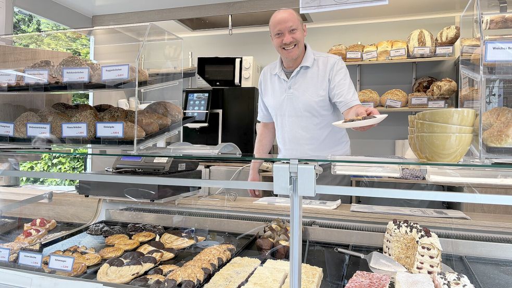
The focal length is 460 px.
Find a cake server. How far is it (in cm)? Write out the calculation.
Position in the image: (377, 261)
Edges: (334, 248), (406, 271)
Apparent size = sqrt((406 - 334)^2 + (271 - 248)^2) = 76 px
Real size ≈ 26.7 cm
Distance from the camera = focal length * real size / apparent size = 460 * 26.7 / 76 = 161.6 cm
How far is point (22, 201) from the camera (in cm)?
207.9
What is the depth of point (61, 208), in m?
2.13
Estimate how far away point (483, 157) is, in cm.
130.2
